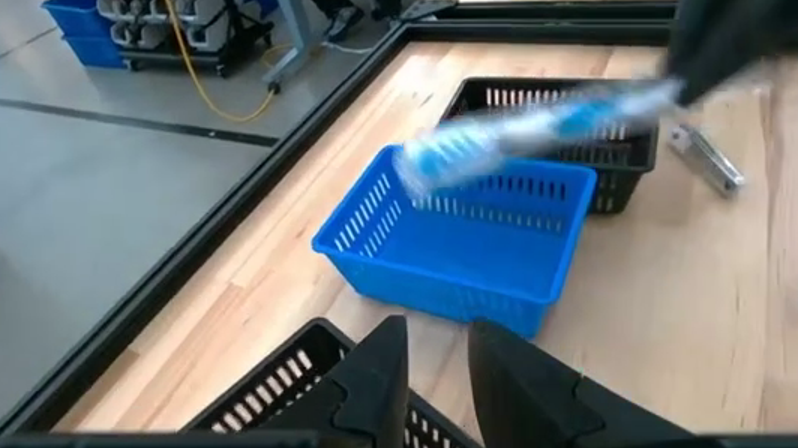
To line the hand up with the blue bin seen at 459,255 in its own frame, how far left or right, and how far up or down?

Right: 3.5 cm and down: 6.2 cm

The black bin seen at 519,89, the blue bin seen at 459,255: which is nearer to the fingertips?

The blue bin

